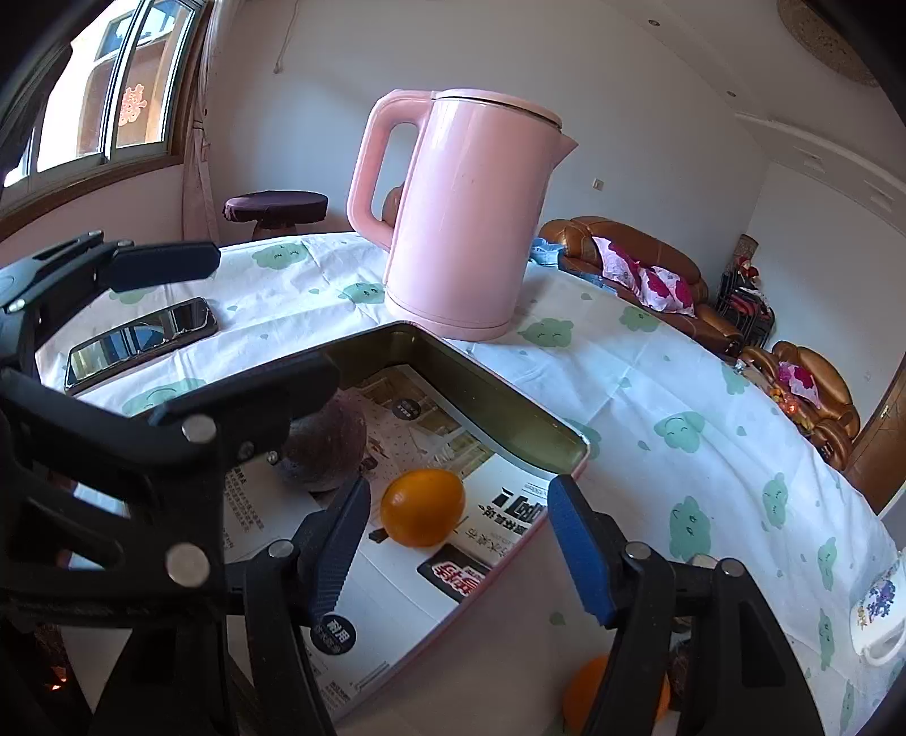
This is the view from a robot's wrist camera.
Jaw opening for the orange?
Approximately 3.7 centimeters.
How far from the camera would you say the orange is?
Approximately 13.7 centimeters.
